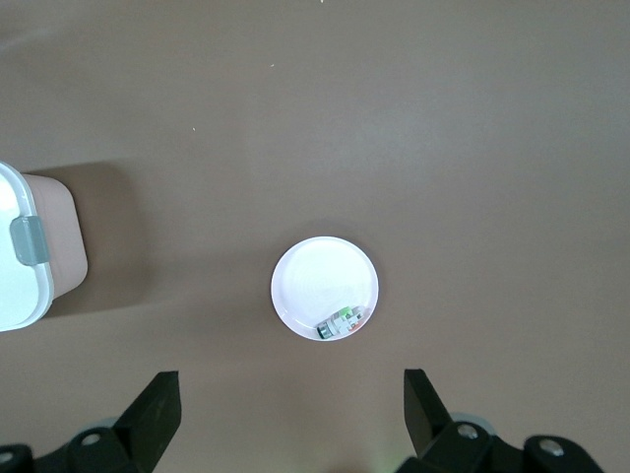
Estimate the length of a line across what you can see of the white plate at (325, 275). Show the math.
True size ≈ 18.2 cm
Opposite edges: (274, 304), (374, 269)
Apparent size = √((374 - 274)² + (304 - 269)²) = 106 px
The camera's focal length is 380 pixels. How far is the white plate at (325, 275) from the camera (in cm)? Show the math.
Depth = focal length · true size / apparent size = 380 · 18.2 / 106 = 65.2 cm
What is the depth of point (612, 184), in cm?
64.6
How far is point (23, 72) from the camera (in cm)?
63.0
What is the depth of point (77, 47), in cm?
62.5
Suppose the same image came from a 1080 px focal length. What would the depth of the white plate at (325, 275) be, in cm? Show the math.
Depth = focal length · true size / apparent size = 1080 · 18.2 / 106 = 185.4 cm
